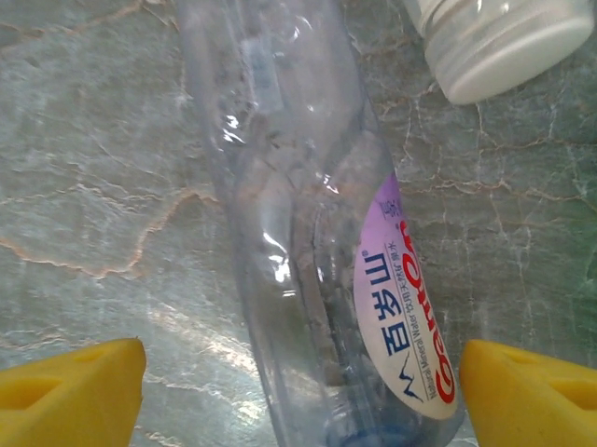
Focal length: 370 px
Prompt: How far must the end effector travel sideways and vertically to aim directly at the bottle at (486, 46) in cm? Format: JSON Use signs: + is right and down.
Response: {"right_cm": 4.8, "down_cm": -7.2}

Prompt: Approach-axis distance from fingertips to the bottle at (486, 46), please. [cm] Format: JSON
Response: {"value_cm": 3.6}

